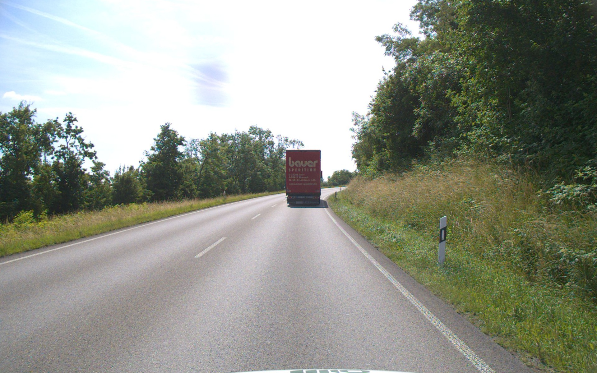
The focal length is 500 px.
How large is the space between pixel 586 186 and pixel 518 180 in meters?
1.91

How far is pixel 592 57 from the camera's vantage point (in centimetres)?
1380

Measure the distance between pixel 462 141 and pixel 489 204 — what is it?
10.7m

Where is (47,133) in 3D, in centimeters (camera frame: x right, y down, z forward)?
(-1944, -359, 3806)

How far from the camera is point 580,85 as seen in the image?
12.7m

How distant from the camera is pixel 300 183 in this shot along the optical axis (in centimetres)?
3596

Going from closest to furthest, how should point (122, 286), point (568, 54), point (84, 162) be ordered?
point (122, 286), point (568, 54), point (84, 162)

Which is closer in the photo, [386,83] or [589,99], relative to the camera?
[589,99]

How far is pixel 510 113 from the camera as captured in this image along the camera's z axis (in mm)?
19287

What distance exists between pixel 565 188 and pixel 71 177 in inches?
1754

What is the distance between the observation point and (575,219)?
7.93m

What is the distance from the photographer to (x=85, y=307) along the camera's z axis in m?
6.34

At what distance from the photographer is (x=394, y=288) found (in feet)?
24.9

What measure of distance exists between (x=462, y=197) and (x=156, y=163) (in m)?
61.6

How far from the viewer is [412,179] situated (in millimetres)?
24409

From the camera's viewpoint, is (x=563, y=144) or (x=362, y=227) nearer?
(x=563, y=144)

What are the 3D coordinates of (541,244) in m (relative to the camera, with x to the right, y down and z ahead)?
(4.00, 0.97, 8.44)

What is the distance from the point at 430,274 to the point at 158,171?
66508mm

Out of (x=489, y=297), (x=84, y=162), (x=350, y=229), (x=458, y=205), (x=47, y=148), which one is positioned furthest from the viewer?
(x=84, y=162)

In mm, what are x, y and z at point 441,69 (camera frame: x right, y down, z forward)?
(7365, -5817, 26841)

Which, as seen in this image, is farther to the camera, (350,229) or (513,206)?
(350,229)

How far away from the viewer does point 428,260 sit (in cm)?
982

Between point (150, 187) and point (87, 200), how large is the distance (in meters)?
22.3
